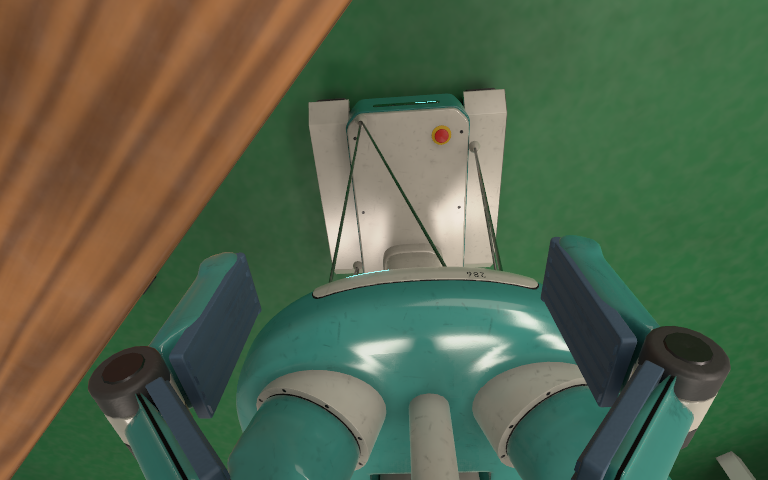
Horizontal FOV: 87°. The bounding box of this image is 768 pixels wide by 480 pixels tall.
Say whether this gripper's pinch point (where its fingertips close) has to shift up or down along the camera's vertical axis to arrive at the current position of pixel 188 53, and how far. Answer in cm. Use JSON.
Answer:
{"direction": "up", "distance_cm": 16.7}

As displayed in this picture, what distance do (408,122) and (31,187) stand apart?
73.1 cm

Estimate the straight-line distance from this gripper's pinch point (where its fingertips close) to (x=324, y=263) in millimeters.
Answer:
1343

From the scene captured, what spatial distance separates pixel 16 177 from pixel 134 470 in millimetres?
2454

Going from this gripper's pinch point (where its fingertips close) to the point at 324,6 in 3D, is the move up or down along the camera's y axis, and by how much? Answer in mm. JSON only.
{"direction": "up", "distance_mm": 194}

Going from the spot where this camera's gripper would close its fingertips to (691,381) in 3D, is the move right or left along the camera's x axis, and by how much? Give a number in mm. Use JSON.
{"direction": "right", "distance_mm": 56}

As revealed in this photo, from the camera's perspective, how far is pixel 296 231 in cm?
139.0

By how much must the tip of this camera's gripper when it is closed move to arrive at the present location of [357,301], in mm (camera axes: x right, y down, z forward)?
(-34, 59, 327)

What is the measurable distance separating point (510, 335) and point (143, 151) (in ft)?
1.385

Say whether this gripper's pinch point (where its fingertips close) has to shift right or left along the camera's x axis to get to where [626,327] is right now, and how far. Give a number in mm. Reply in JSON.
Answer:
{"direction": "right", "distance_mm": 51}

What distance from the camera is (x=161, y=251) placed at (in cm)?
44.7

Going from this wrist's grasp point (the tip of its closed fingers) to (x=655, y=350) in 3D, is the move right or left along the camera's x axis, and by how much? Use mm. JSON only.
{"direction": "right", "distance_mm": 53}

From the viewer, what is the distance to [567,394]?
444 mm

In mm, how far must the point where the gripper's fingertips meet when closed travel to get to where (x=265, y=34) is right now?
283

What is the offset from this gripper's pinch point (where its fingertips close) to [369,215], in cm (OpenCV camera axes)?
(-4.4, -7.8, 96.7)

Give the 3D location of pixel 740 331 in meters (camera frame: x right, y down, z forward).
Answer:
(1.401, 0.359, 1.600)

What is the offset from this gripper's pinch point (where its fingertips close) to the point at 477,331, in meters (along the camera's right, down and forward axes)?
(0.100, 0.091, 0.319)

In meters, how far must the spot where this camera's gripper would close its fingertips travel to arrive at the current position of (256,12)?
0.287

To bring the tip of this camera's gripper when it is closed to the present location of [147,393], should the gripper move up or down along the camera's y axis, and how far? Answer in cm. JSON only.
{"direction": "down", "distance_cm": 2.3}

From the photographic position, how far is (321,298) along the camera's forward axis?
0.489m
